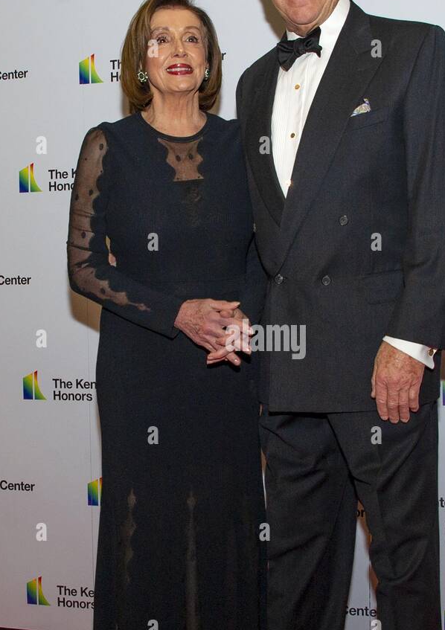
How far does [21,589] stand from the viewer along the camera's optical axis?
3.50m

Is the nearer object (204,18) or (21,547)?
(204,18)

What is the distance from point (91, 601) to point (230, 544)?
1.24 m

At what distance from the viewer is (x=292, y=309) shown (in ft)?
7.36

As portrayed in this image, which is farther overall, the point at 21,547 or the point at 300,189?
the point at 21,547

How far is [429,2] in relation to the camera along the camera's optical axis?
3.01 metres

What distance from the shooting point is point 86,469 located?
3419mm

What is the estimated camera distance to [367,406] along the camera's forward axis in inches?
85.3

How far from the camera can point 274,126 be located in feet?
7.77

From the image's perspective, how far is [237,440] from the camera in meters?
2.37

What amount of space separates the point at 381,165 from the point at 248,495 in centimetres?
91

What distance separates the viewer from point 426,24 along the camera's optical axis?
2197 mm

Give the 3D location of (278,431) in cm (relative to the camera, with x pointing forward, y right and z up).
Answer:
(235, 15, -30)

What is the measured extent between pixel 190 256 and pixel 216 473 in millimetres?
562

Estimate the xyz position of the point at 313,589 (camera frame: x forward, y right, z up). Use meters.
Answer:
(2.37, 0.24, -0.73)

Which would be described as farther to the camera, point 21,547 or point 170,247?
point 21,547

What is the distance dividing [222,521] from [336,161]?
950 millimetres

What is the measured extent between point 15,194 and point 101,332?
1277 mm

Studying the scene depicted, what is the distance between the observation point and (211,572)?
2.33m

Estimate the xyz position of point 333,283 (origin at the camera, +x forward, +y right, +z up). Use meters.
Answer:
(2.18, 0.27, 0.08)

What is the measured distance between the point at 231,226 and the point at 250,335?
0.30 meters
